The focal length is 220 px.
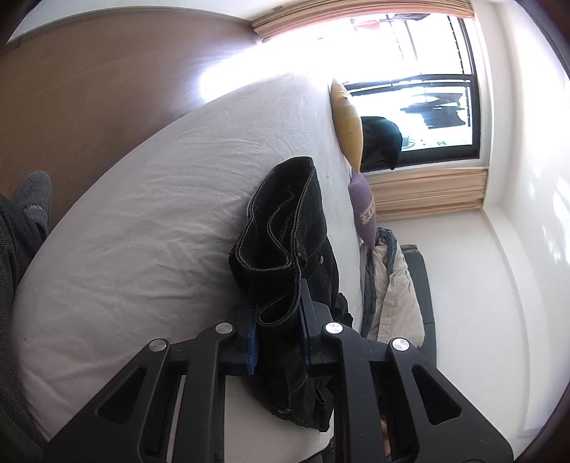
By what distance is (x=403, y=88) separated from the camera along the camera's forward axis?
6.389ft

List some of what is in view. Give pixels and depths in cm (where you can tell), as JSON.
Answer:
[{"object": "wooden floor", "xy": [89, 89]}, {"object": "purple cushion", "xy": [363, 210], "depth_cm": 122.9}, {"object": "white bed", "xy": [150, 221], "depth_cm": 13.4}, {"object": "black pants", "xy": [289, 232]}, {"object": "yellow pillow", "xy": [347, 125], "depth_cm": 95.0}]

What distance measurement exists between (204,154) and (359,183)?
1217mm

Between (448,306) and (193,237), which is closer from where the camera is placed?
(193,237)

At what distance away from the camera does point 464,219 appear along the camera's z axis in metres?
2.386

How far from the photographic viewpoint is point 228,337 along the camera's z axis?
0.250 ft

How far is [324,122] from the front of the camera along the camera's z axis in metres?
0.692

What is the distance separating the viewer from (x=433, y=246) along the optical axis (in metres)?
2.377

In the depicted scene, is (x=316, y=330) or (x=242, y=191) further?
(x=242, y=191)

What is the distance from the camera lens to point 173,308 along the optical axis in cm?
13.2

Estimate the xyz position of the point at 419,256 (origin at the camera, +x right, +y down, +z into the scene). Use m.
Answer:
(1.715, 0.346, 2.307)

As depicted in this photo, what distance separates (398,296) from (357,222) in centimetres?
56.3

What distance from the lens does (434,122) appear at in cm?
228.6

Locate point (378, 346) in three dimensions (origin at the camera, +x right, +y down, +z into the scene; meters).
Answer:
(0.040, 0.047, 0.073)

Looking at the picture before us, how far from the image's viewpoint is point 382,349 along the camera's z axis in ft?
0.232

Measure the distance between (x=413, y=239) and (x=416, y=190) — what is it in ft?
2.191

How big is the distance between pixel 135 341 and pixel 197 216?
105 millimetres

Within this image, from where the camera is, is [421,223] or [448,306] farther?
[421,223]
